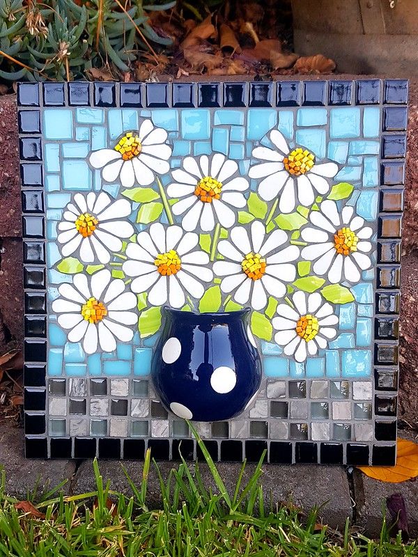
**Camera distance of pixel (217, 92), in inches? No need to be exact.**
30

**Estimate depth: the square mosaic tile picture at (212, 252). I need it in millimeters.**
789

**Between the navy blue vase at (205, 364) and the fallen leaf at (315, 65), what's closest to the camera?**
navy blue vase

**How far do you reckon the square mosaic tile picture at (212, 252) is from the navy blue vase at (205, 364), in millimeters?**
102

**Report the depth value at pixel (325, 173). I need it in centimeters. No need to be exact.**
78

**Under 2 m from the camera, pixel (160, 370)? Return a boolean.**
True

